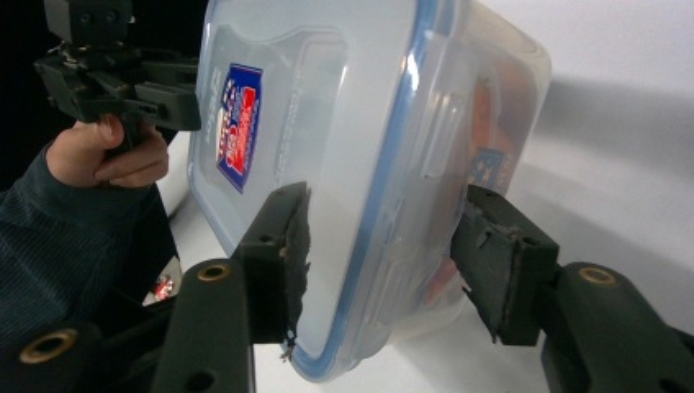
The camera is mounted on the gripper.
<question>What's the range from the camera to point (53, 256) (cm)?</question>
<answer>30.7 centimeters</answer>
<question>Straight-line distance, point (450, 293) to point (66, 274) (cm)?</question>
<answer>34.7 centimeters</answer>
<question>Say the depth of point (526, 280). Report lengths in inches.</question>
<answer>2.8 inches</answer>
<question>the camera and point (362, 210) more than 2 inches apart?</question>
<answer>Yes</answer>
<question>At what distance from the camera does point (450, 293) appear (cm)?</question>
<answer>12.2 centimeters</answer>
